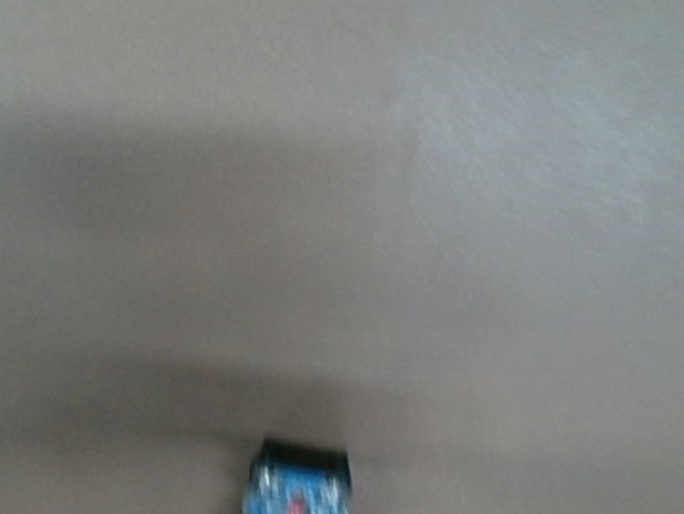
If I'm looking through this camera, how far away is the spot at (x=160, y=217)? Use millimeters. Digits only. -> 260
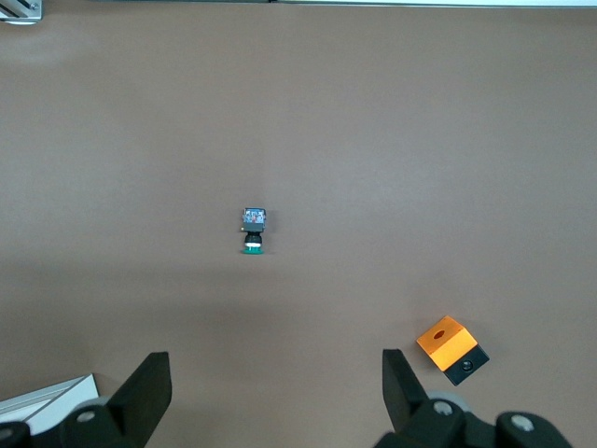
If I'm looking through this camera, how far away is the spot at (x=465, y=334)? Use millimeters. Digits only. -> 567
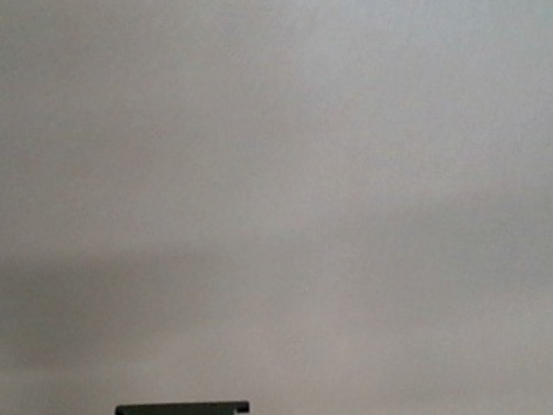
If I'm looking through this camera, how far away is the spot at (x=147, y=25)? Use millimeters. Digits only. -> 226
